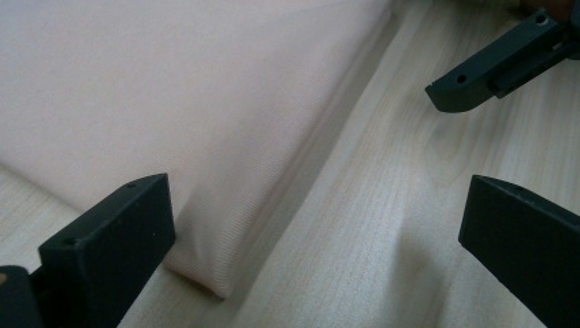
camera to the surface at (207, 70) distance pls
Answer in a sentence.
The surface at (207, 70) is at a depth of 4.6in.
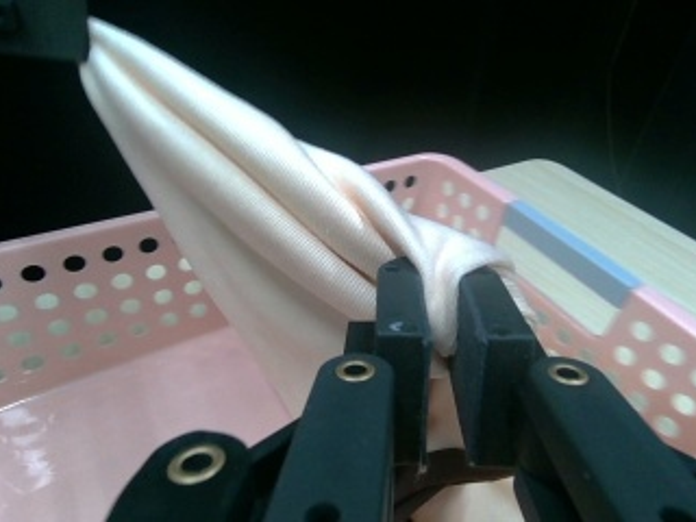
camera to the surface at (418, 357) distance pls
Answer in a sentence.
The surface at (418, 357) is at a depth of 2.9in.
